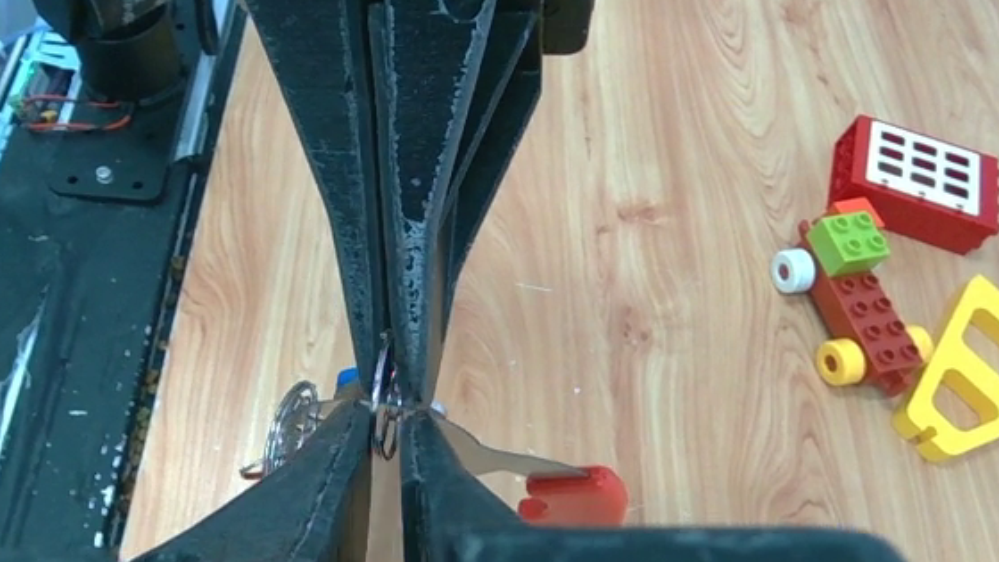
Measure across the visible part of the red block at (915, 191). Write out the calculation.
Real size ≈ 6.9 cm
Opposite edges: (902, 235), (933, 138)
Size in the image = √((933 − 902)² + (235 − 138)²) = 102 px
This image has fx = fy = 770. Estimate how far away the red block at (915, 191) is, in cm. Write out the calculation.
Distance = focal length × real size ÷ size in the image = 770 × 6.9 ÷ 102 = 52.1 cm
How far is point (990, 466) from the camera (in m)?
0.44
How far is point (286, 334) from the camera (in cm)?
44.8
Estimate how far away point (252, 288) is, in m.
0.46
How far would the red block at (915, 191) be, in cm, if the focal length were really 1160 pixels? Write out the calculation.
Distance = focal length × real size ÷ size in the image = 1160 × 6.9 ÷ 102 = 78.5 cm
